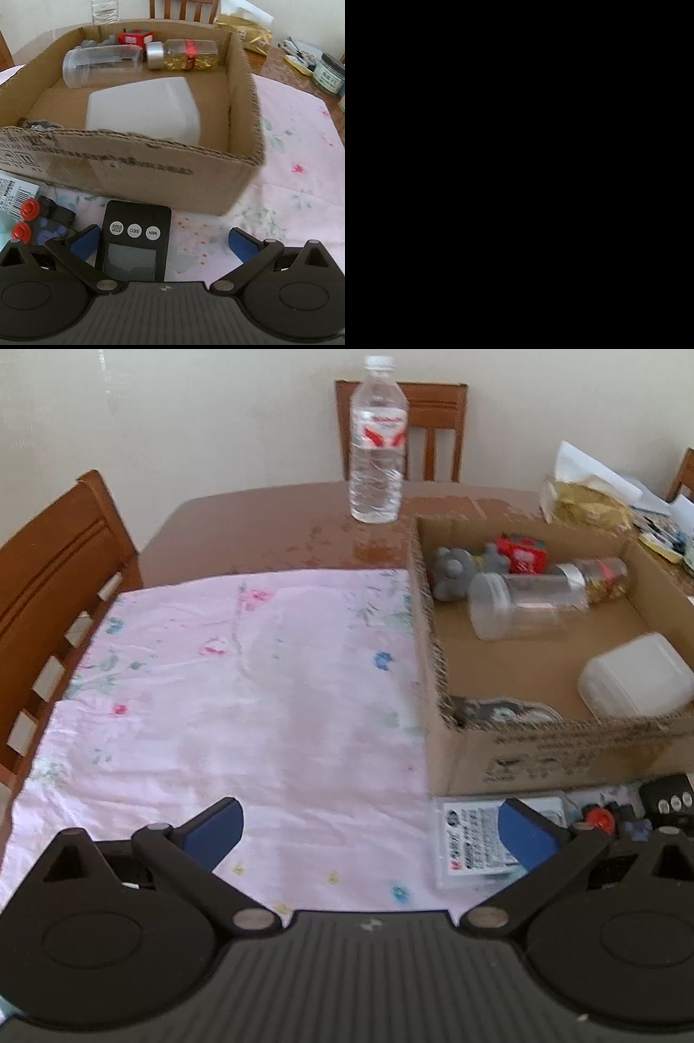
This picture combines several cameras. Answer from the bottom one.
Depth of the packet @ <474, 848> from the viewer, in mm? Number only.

198

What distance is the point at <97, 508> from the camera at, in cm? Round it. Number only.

42

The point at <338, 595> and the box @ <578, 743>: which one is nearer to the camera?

box @ <578, 743>

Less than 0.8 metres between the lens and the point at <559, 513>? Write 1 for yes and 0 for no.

1

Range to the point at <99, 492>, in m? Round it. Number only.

0.41

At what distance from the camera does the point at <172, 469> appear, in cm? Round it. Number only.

107

